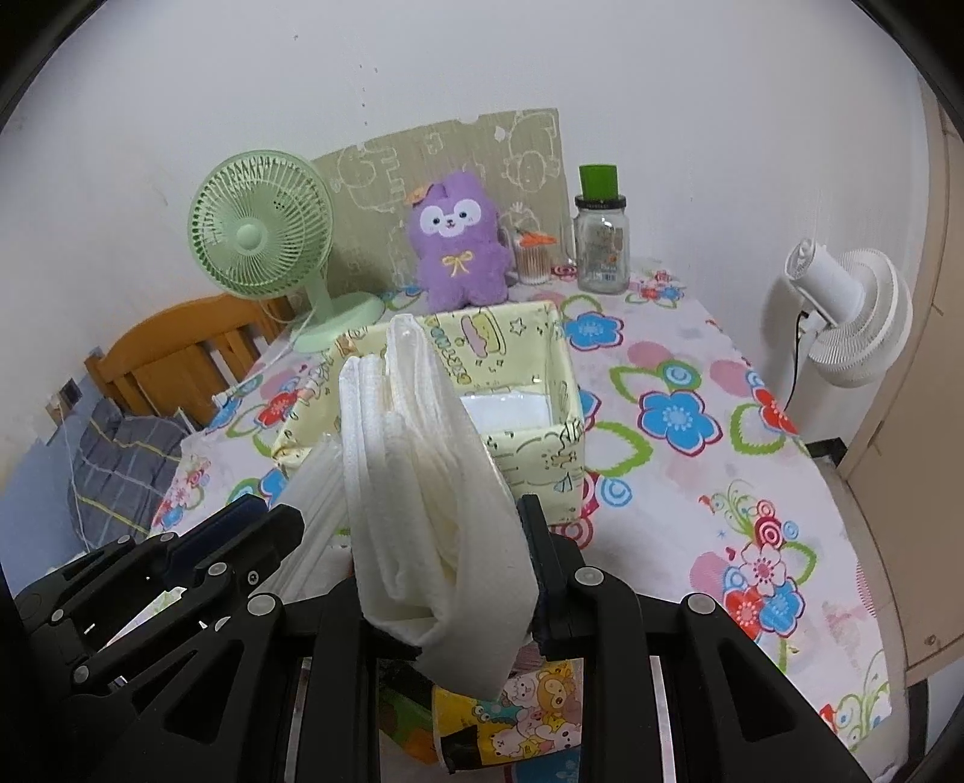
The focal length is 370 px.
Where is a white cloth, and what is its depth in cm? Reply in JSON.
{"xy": [443, 567], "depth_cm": 6.7}
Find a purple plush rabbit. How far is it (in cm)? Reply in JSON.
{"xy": [453, 226], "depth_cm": 48.2}
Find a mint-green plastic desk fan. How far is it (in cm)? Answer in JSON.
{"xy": [262, 224], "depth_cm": 35.6}
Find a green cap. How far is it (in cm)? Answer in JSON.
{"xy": [600, 183], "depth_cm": 39.9}
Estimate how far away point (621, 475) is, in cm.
27.2
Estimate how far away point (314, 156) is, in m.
0.48
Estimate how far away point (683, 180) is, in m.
0.47
